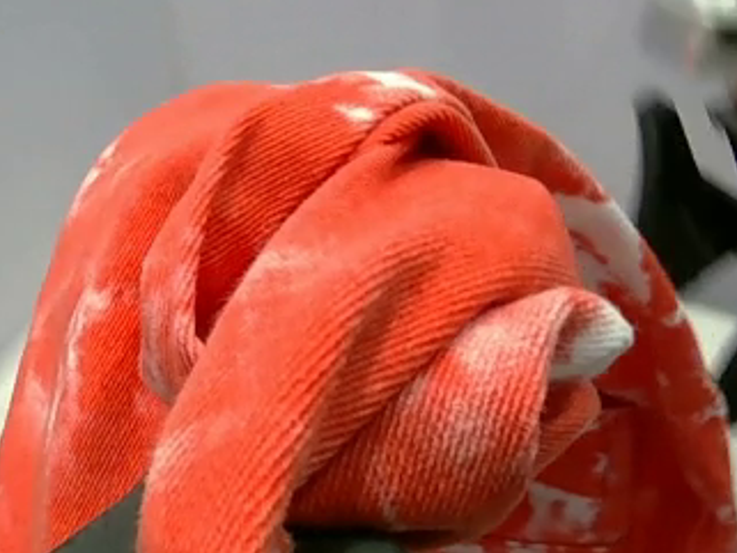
The surface at (216, 200) and the surface at (412, 58): which is further from the camera?

The surface at (412, 58).

Which lies at the greater depth: the surface at (501, 471) or the surface at (425, 56)?

The surface at (425, 56).

Need the closer of the surface at (134, 51) and the surface at (88, 427) to the camera.

The surface at (88, 427).

What's the z-distance of the surface at (556, 115) from the camera? Round it.

31 in.

What's the 3D distance the surface at (501, 471) to the surface at (556, 115)? Round it.

28 in.

